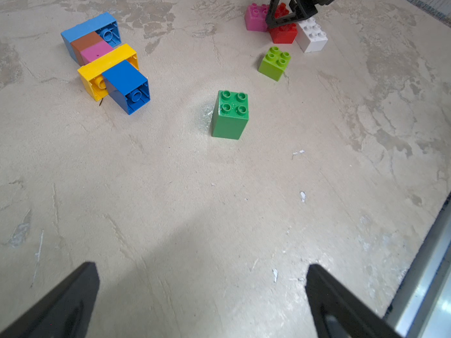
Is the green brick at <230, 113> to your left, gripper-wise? No.
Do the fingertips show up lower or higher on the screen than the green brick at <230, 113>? Lower.
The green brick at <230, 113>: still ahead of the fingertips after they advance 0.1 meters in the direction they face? Yes.
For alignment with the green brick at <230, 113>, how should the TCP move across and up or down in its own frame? Right by 0.026 meters, up by 0.022 meters.
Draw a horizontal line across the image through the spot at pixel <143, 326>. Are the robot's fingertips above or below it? Above.
